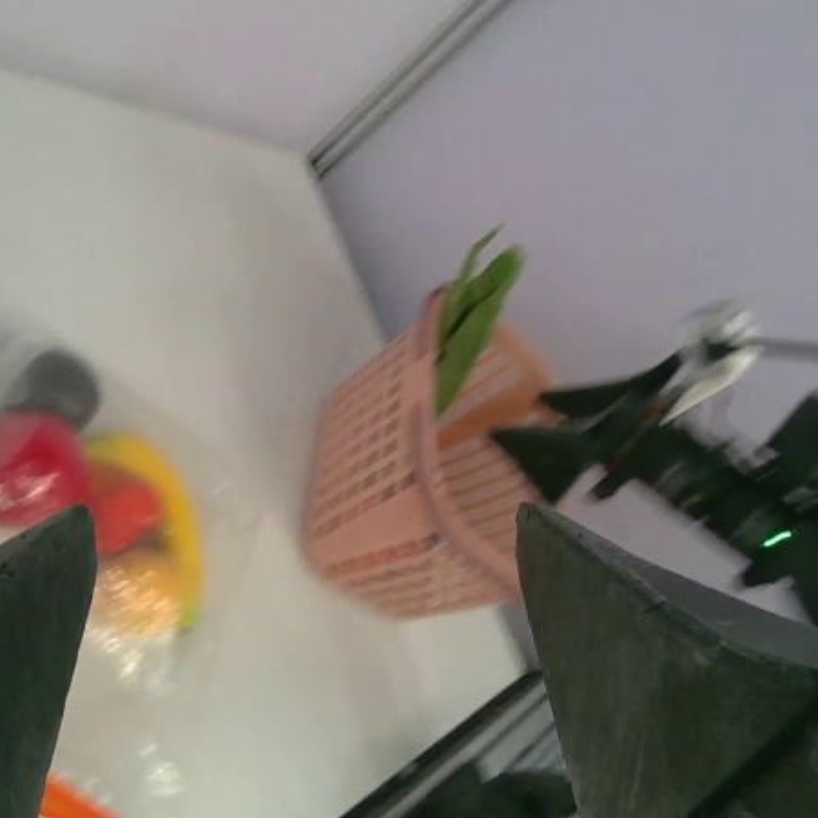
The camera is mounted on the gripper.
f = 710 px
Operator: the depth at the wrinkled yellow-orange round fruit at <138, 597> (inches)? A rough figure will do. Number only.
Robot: 18
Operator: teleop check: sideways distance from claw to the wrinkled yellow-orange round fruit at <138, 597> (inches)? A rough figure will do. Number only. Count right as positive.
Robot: -4
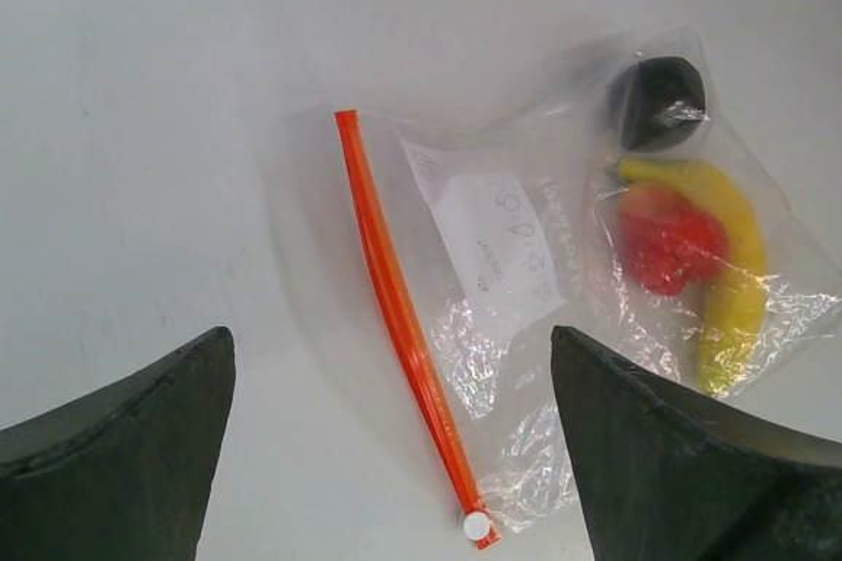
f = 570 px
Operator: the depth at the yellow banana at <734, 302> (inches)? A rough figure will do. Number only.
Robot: 14
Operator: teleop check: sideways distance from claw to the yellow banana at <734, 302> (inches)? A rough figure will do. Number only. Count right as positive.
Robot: 8
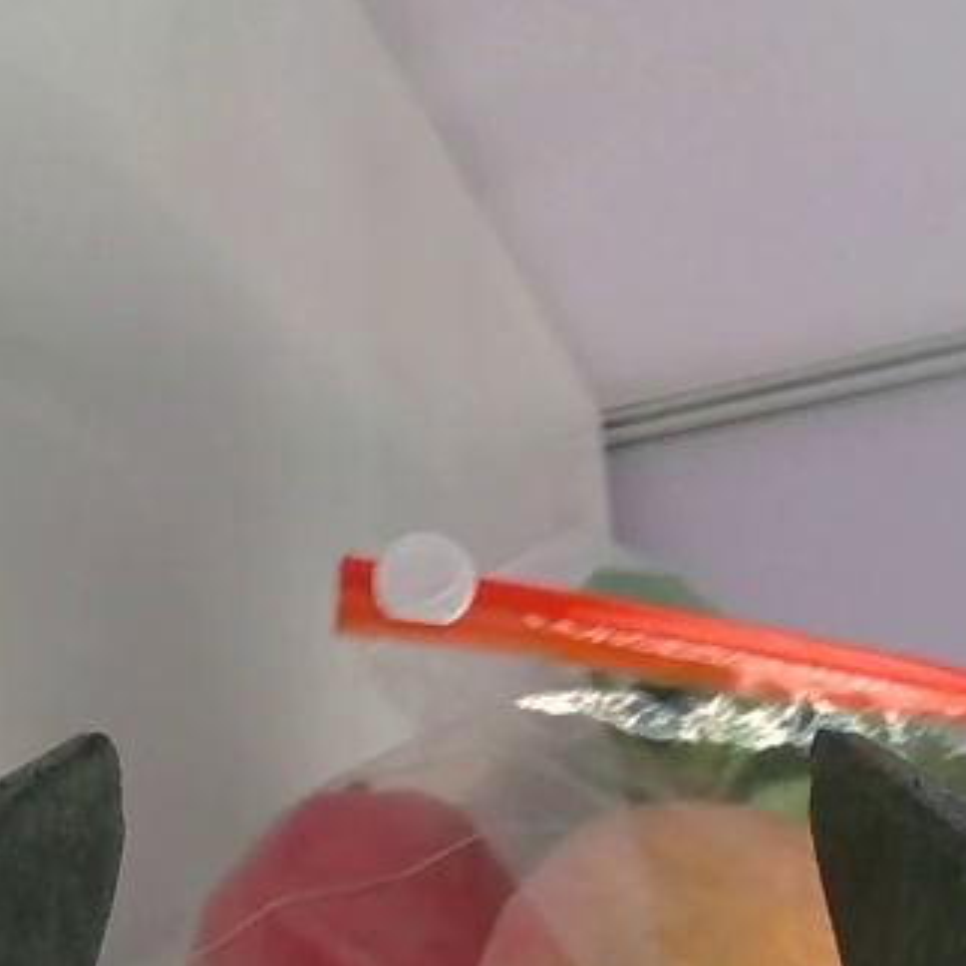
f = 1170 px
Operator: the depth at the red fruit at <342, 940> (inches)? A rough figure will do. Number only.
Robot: 9
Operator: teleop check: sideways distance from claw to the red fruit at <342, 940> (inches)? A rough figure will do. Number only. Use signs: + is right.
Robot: -1
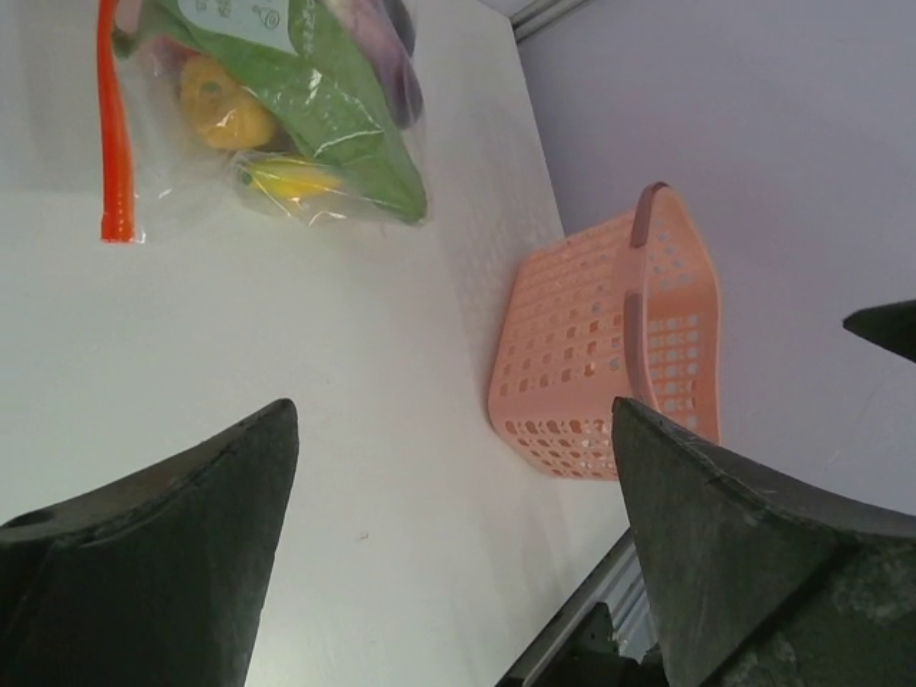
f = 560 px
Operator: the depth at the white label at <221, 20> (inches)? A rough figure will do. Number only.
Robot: 11
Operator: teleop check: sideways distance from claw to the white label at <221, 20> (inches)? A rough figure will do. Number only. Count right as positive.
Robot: -4
